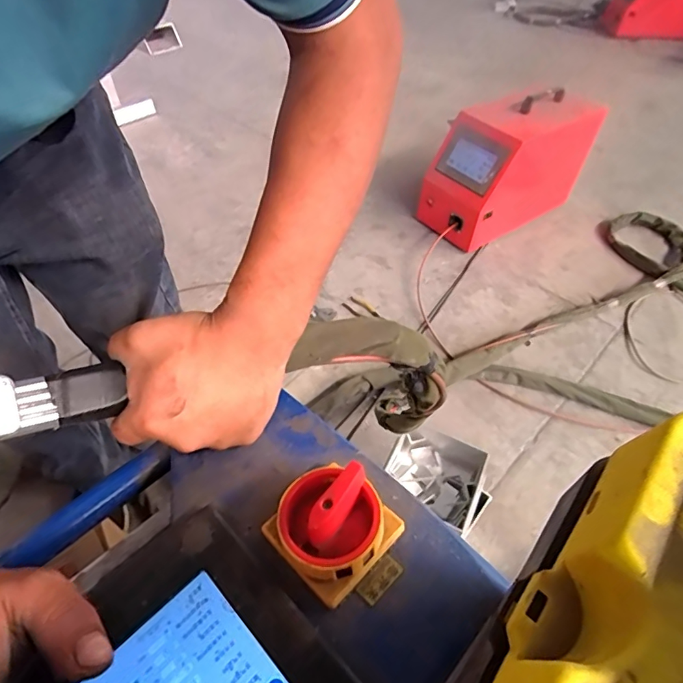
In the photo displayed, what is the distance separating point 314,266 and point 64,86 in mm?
173

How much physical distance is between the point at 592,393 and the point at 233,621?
3.801ft

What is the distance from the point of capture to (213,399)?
0.293m

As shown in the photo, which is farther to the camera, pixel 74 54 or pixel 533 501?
pixel 533 501

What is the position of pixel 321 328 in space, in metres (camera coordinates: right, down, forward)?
(-0.017, -0.011, 0.379)

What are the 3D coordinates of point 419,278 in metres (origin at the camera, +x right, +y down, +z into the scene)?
(0.246, -0.200, 1.444)

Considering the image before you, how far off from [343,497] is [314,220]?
7.02 inches

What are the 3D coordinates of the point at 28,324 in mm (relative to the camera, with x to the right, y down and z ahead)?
(-407, -22, 595)

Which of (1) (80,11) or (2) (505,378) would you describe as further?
(2) (505,378)

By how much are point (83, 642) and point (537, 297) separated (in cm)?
142.5

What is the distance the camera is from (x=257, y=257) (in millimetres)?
298

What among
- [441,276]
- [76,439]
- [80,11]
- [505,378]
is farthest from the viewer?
[441,276]

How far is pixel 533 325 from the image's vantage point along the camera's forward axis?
130.9 cm

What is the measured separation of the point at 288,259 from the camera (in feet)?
0.992

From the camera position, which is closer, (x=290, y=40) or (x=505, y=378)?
(x=290, y=40)

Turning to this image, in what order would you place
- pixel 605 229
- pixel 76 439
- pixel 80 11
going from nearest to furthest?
pixel 80 11 → pixel 76 439 → pixel 605 229

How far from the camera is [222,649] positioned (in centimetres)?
24.5

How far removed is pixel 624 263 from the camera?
1.558 metres

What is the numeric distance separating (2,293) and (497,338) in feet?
3.649

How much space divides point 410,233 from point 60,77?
1515 mm

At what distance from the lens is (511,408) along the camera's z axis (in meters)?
1.140

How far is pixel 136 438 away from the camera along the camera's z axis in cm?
30.9

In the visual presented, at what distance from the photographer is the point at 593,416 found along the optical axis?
113.6 centimetres
